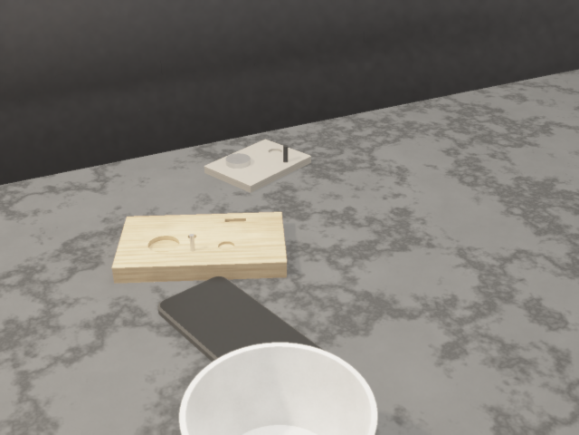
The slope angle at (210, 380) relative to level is 84°.
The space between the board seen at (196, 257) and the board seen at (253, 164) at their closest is 7.5 cm.
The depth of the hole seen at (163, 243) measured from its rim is 0.5 cm.
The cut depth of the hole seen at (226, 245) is 0.3 cm.
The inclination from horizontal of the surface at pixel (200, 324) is 0°.
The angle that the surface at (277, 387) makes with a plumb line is 13°.
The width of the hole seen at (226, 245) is 1.5 cm.
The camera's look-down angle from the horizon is 30°.
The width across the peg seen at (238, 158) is 2.9 cm.
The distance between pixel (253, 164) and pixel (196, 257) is 21.5 cm.
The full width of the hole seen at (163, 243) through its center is 2.9 cm.
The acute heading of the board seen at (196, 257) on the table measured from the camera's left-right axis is 4°.
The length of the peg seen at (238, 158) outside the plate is 0.6 cm.
